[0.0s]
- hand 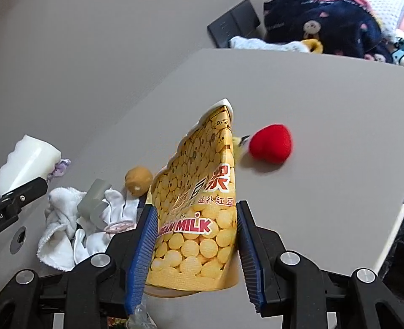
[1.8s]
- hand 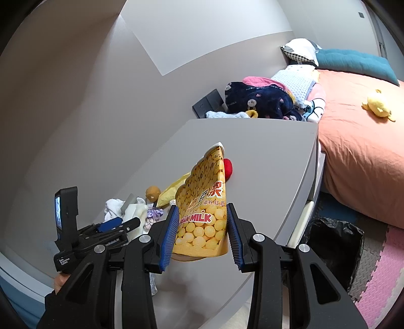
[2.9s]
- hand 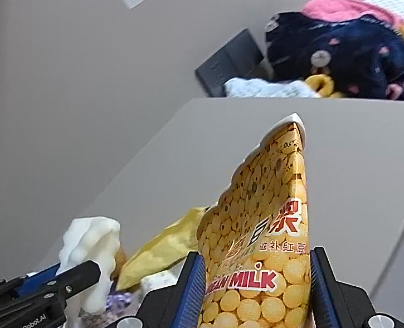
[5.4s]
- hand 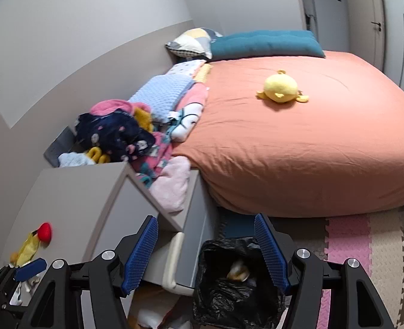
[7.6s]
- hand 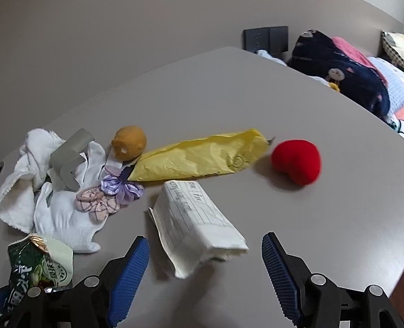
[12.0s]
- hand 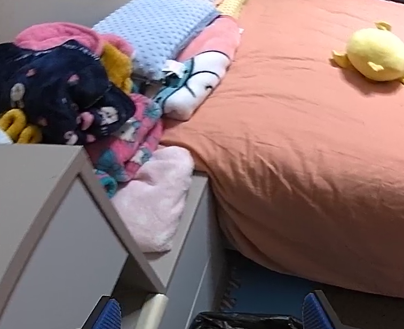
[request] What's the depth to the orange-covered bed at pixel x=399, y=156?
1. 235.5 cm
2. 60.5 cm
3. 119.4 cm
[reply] 2
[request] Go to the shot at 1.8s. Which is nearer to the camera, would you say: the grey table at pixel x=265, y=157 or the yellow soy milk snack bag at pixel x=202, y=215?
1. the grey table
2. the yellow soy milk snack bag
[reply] 2
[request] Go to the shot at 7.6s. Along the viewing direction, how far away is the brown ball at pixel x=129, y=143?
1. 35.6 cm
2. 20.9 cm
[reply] 2
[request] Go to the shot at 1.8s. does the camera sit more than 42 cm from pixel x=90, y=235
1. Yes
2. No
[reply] 2
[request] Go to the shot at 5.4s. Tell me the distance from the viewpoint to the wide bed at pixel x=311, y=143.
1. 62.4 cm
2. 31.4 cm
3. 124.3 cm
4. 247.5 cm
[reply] 1
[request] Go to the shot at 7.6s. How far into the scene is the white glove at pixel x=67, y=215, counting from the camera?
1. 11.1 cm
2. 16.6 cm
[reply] 2
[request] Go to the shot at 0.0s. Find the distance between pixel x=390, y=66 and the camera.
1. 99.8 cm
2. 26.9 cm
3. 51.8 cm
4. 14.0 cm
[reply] 2
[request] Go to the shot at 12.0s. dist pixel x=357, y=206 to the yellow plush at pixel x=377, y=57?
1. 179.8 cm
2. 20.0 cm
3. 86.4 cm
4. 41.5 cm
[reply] 4
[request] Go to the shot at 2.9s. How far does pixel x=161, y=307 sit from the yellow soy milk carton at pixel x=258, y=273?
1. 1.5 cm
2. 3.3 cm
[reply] 2
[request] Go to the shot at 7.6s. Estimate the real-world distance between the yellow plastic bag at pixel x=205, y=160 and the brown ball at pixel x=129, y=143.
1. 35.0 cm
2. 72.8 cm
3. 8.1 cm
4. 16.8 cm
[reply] 3
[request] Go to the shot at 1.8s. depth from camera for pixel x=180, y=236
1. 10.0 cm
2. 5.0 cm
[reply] 1
